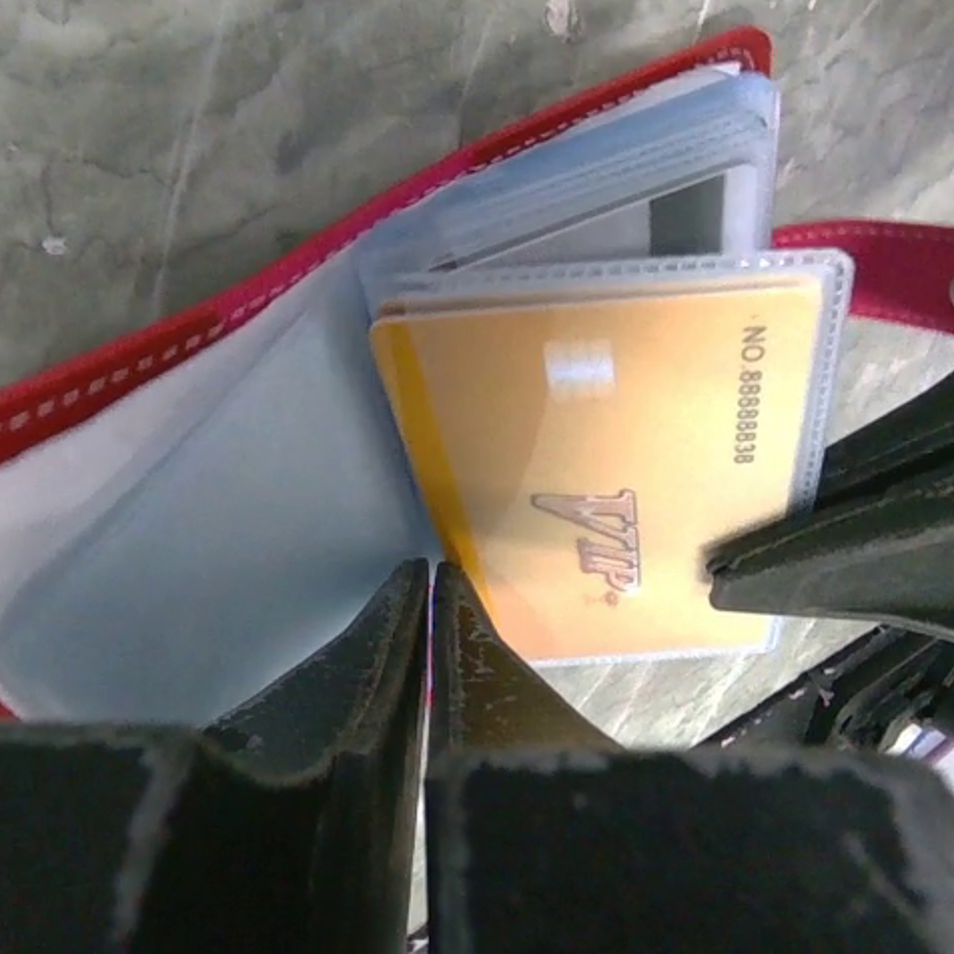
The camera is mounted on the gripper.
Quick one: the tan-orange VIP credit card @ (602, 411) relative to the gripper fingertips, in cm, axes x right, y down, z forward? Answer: (2.5, -2.7, -3.0)
